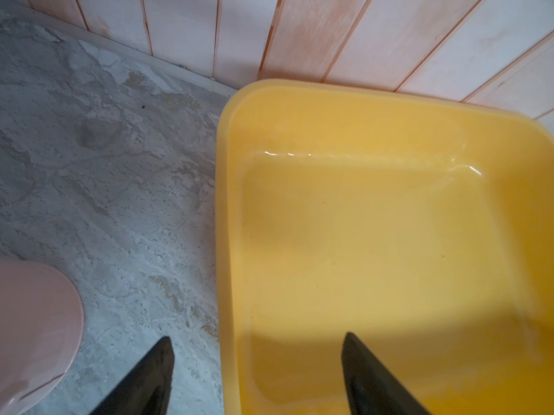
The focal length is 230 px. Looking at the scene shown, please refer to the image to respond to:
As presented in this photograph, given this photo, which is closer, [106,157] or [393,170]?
[106,157]

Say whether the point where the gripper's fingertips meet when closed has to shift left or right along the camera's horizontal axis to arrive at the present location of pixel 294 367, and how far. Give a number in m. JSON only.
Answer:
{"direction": "right", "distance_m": 0.020}

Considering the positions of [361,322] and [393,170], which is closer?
[361,322]

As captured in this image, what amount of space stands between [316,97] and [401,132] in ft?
0.325

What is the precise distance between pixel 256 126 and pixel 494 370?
30.0cm

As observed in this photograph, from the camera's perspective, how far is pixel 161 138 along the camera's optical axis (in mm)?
208

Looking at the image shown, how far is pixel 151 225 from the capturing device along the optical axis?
18.5 cm

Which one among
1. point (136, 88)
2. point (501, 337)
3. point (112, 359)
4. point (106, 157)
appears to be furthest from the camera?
point (501, 337)

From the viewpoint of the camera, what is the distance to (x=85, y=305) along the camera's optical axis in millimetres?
155

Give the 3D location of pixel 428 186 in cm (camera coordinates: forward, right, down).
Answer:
(26.8, 16.4, -2.2)

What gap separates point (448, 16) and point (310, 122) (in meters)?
0.123

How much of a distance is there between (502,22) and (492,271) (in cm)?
21.2

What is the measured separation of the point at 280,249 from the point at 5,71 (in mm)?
271

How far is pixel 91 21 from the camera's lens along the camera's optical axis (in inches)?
7.95

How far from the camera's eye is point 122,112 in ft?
0.658

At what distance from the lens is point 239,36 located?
21.1 cm

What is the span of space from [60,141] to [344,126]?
24.1 cm

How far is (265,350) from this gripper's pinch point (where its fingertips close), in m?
0.098

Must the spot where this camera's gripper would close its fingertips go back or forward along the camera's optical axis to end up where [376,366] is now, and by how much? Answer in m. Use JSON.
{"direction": "back", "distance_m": 0.018}

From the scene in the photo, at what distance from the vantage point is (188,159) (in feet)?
0.693

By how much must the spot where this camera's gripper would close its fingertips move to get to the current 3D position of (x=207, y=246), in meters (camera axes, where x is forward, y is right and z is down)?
(0.099, -0.052, -0.020)

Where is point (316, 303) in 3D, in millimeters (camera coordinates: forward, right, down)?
(198, 33, 76)

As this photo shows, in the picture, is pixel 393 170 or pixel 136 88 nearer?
pixel 136 88

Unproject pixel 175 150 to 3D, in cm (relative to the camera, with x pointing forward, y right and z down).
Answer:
(21.0, -9.5, -5.0)

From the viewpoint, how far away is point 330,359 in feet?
0.619

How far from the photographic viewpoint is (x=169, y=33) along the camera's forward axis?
0.206 meters

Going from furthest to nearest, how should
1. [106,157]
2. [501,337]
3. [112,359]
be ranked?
[501,337] → [106,157] → [112,359]
